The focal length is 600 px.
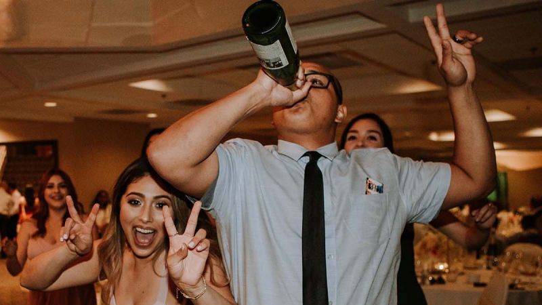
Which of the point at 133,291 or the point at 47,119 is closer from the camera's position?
the point at 133,291

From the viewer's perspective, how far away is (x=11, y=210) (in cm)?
435

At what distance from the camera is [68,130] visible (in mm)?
13922

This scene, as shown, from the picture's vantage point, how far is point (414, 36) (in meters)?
6.09

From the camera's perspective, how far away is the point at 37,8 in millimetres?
5918

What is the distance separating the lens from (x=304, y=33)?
20.2 ft

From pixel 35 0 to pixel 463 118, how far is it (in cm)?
522

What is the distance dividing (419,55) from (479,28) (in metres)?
1.28

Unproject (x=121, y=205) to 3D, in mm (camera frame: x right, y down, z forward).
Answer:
(-571, 201, 2299)

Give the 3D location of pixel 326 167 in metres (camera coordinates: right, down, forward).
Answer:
(0.16, 0.04, 1.73)

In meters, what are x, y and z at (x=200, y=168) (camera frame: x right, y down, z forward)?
(-0.17, 0.04, 1.48)

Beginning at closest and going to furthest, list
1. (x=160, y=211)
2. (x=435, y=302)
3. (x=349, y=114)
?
(x=160, y=211) < (x=435, y=302) < (x=349, y=114)

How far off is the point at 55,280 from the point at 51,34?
432 cm

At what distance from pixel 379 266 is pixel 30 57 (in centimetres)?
675

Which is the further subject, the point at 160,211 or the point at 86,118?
the point at 86,118

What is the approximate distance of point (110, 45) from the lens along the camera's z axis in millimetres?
6504

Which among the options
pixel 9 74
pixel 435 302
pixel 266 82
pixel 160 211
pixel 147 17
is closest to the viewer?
pixel 266 82

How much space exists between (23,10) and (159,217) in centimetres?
443

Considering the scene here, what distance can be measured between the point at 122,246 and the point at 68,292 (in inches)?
51.9

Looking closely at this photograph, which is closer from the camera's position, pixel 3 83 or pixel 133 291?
pixel 133 291

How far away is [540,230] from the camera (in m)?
7.57

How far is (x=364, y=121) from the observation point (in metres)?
3.19

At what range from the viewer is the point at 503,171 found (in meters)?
21.9
